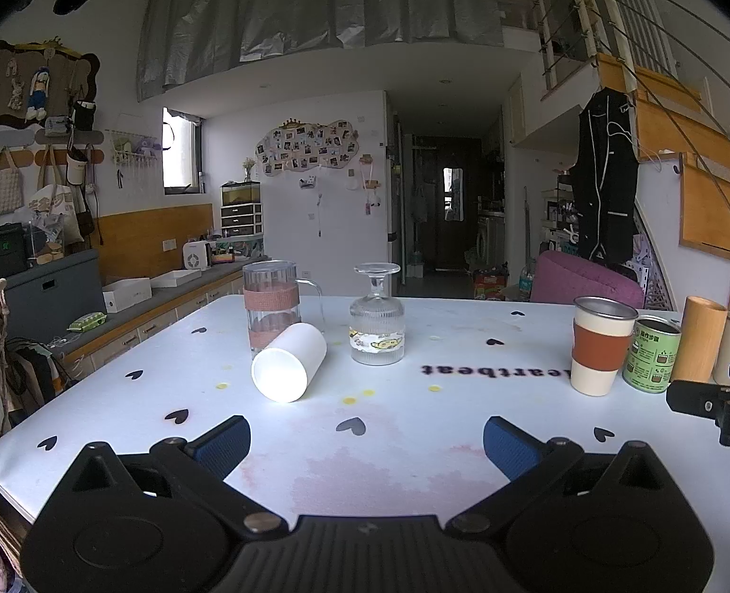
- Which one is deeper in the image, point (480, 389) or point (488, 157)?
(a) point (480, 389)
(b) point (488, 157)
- b
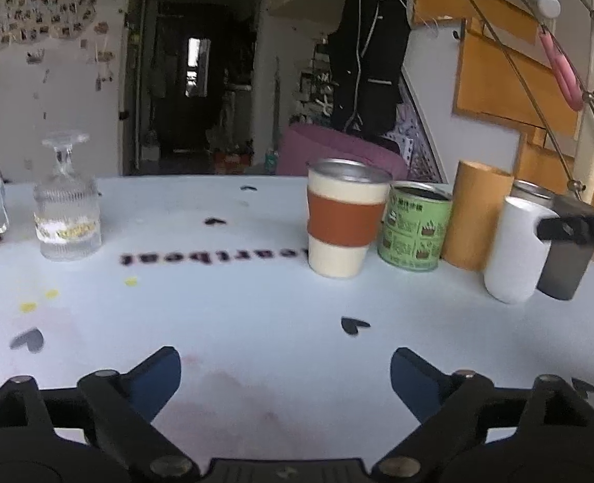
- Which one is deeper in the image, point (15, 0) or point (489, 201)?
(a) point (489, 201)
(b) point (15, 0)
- b
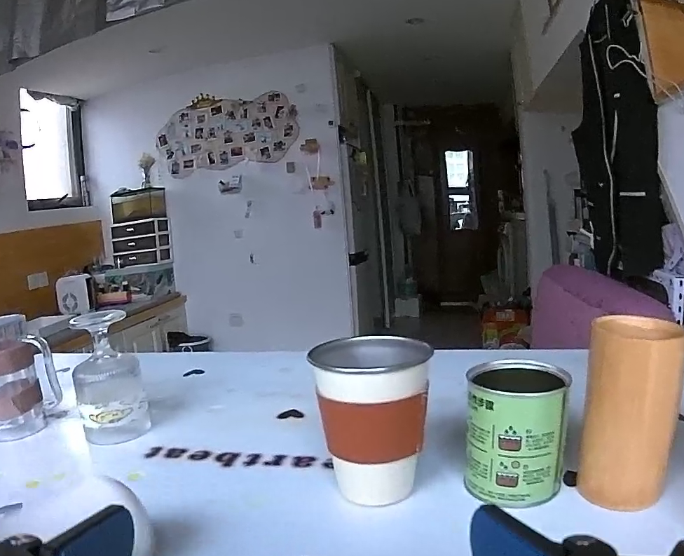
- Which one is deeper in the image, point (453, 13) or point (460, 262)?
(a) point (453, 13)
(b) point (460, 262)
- b
